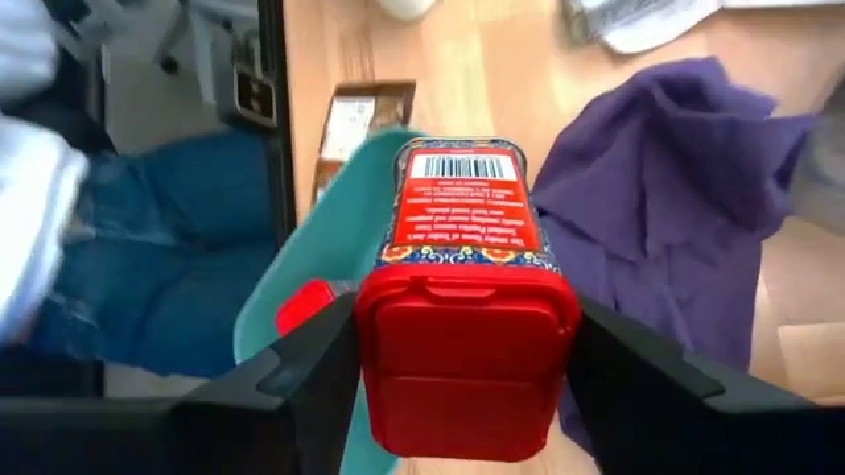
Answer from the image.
Wrist image vertical direction from the gripper axis for the brown packet = up
side offset from the gripper to the purple cloth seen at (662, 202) (mm) = right 118
end effector to the purple cloth axial (mm) = 123
fingertip-to-brown packet lateral offset (mm) = left 52
the brown packet range from camera (mm) = 363
